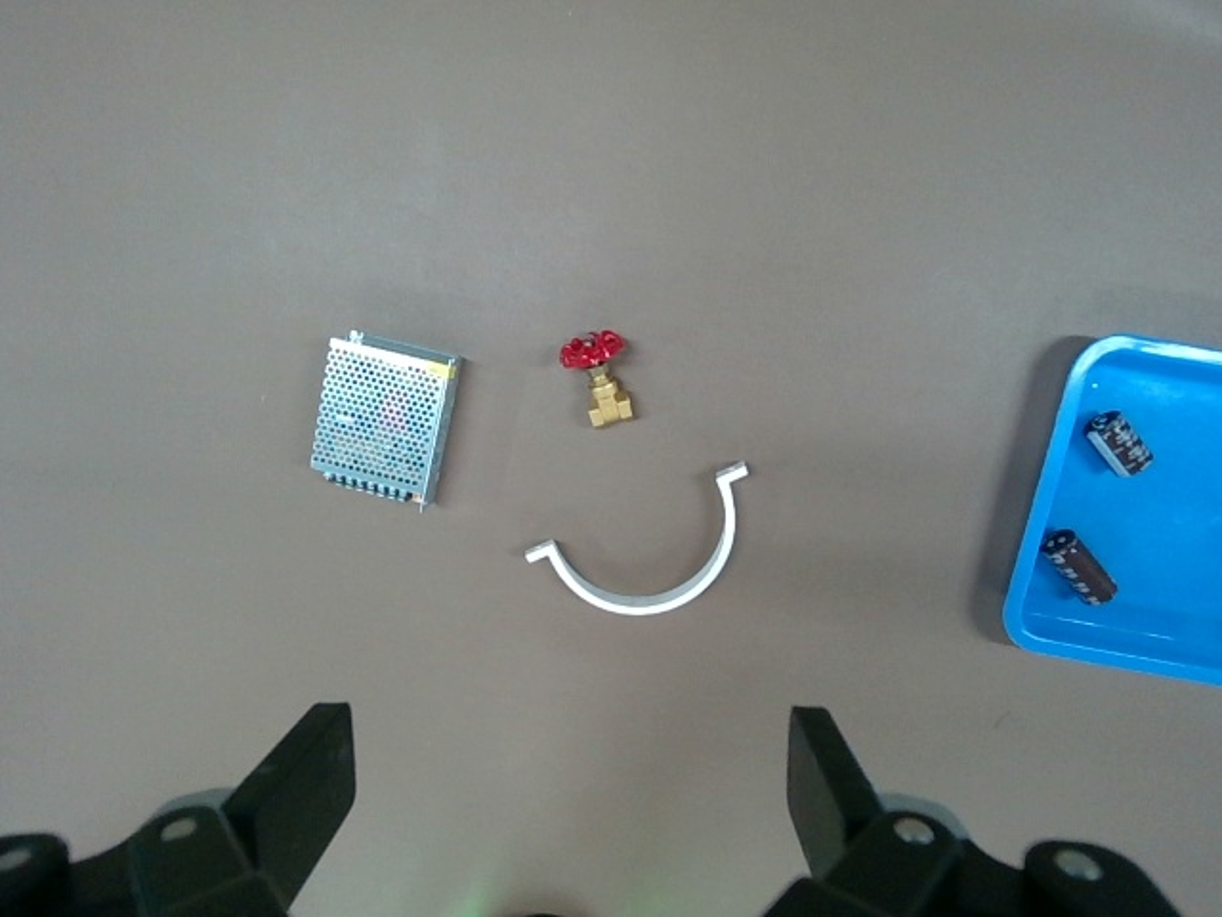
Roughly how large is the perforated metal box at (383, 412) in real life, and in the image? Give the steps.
Actual span ≈ 12.7 cm
Edge pixels: (367, 492), (398, 342)
Apparent span = √((398 - 367)² + (492 - 342)²) = 153 px
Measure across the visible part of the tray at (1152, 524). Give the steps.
Actual span ≈ 26.2 cm
Edge pixels: (1109, 664), (1166, 342)
Apparent span = √((1166 - 1109)² + (664 - 342)²) = 327 px
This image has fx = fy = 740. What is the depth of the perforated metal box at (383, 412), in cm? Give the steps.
Distance from the camera = focal length · actual span / apparent span = 740 · 12.7 / 153 = 61.4 cm
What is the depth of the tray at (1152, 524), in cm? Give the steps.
Distance from the camera = focal length · actual span / apparent span = 740 · 26.2 / 327 = 59.3 cm
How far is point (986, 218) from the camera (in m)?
0.580
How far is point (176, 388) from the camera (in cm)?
63.8
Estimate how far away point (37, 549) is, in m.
0.670
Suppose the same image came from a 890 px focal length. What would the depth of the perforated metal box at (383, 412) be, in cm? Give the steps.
Distance from the camera = focal length · actual span / apparent span = 890 · 12.7 / 153 = 73.9 cm
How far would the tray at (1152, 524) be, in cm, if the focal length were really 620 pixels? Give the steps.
Distance from the camera = focal length · actual span / apparent span = 620 · 26.2 / 327 = 49.7 cm
